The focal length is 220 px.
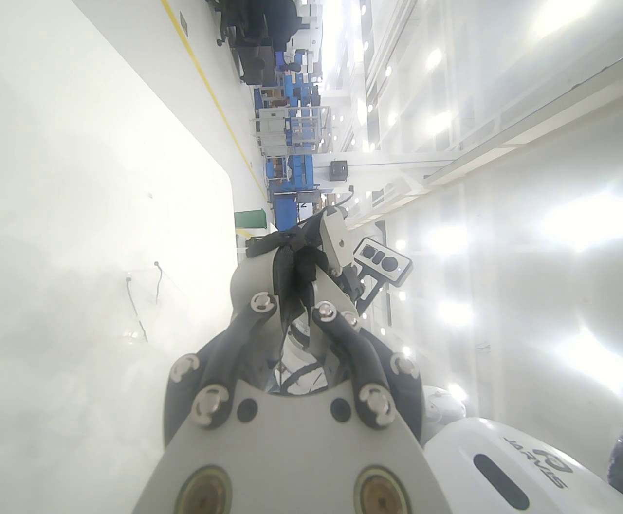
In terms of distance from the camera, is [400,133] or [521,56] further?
[400,133]

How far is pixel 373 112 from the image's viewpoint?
6.617m

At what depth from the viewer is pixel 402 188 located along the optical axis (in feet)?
21.090

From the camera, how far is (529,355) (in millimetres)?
4650

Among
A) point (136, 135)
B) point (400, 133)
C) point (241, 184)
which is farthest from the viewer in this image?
point (400, 133)

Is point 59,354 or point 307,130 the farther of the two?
point 307,130

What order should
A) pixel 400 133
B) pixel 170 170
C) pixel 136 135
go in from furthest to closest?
pixel 400 133 > pixel 170 170 > pixel 136 135

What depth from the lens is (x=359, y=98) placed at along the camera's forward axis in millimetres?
6521

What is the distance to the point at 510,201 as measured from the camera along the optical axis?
14.822ft

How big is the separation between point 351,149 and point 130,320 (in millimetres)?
7695

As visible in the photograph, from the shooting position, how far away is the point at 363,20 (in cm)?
590.6

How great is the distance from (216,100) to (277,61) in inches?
92.67

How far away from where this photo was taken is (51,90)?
207 mm

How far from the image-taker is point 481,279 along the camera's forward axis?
5.215 meters

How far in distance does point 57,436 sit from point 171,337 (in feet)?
0.593

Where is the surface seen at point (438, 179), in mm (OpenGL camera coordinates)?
(3534, 1929, -5516)

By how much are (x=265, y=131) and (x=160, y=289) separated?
591.0 centimetres

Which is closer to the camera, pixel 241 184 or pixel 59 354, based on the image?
pixel 59 354

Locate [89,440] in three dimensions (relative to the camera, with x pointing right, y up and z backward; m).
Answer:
(-0.212, -0.187, -0.219)

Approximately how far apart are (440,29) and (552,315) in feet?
21.349

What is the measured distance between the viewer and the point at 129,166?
11.91 inches

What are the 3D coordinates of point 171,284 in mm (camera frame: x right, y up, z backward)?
(-226, -51, -383)

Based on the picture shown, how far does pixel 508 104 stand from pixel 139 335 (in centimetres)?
640.7
